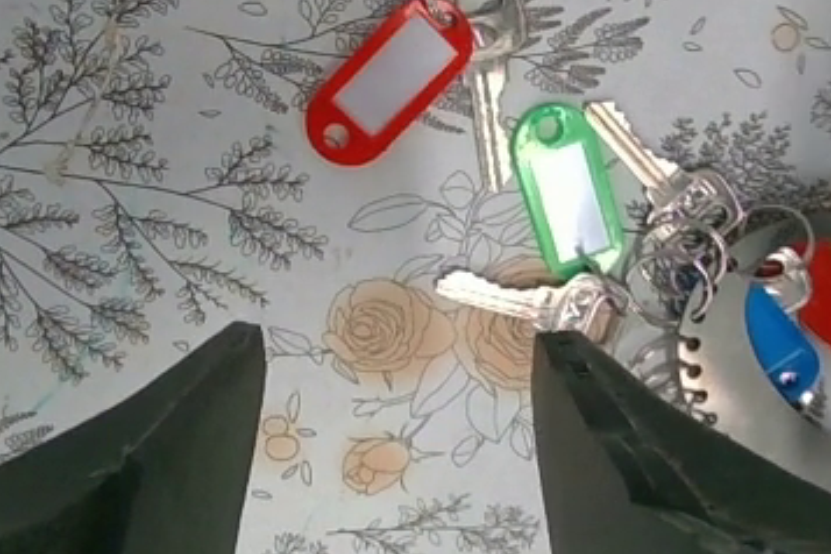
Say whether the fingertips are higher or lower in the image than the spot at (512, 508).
higher
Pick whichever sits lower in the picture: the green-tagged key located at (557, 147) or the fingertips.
the fingertips
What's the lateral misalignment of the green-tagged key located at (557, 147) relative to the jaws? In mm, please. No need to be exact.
40 mm right
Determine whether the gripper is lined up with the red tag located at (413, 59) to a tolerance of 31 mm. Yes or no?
yes
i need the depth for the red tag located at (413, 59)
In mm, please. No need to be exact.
221 mm
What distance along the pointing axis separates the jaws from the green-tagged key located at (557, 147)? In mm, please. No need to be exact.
85 mm
